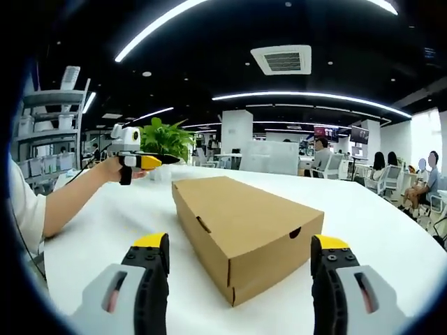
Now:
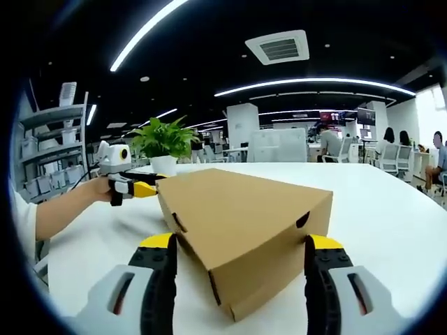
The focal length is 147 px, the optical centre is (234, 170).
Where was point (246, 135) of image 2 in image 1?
[239, 142]
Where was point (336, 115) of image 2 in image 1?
[330, 131]
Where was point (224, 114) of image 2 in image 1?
[219, 118]
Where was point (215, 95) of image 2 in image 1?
[213, 98]
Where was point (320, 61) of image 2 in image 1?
[322, 77]
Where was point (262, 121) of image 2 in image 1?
[256, 129]
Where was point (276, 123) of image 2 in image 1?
[269, 133]
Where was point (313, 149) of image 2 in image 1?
[304, 162]
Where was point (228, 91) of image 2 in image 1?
[226, 96]
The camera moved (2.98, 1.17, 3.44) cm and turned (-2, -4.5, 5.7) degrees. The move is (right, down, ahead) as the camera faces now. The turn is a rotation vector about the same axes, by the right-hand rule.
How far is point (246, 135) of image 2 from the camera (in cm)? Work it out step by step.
In image 1: (239, 142)
Lens distortion: small
With the camera's turn undone = (239, 142) rotated by (2, 4.5, -5.7) degrees = (248, 136)
Parallax in x = 248 - 246 = 2 px, too small to triangulate
Estimated depth ≈ 518.5 cm
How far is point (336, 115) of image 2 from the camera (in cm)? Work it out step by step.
In image 1: (330, 131)
Lens distortion: too large to triangulate
Estimated depth ≈ 251.6 cm
